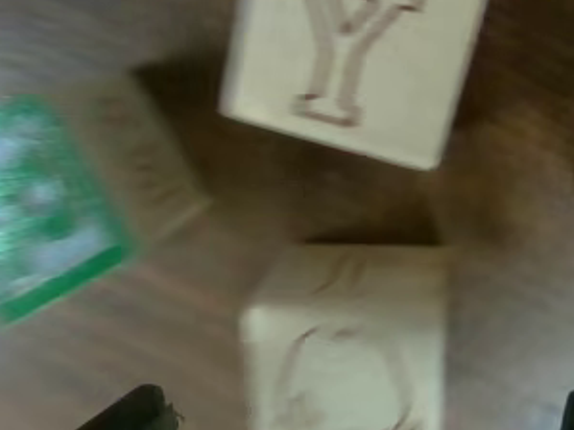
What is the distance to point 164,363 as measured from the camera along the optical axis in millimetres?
141

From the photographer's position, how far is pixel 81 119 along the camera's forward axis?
100mm

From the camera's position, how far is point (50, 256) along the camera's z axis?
0.10m

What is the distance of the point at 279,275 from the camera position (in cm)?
10.8

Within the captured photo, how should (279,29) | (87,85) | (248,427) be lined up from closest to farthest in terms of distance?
(279,29) → (87,85) → (248,427)

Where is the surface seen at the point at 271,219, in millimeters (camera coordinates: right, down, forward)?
(-3, 1, 125)

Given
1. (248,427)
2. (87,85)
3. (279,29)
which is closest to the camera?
(279,29)

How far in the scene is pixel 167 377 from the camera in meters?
0.14

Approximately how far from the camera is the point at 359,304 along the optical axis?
0.312 ft

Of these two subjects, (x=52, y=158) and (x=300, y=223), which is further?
(x=300, y=223)

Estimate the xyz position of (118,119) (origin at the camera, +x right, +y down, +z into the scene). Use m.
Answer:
(-0.028, -0.016, 0.109)

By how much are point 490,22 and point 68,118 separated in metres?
0.07

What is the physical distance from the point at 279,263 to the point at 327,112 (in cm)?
3.8

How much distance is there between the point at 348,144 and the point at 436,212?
3.7 centimetres

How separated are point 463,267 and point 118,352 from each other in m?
0.08

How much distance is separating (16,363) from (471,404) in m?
0.10

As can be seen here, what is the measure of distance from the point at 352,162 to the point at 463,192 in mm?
22

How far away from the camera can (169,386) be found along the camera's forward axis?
0.14 meters

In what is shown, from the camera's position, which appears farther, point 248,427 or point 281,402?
point 248,427

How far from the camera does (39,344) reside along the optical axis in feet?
0.48

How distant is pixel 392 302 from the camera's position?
0.312 feet

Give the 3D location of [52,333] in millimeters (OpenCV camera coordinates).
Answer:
(-51, 26, 146)

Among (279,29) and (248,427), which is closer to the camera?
(279,29)
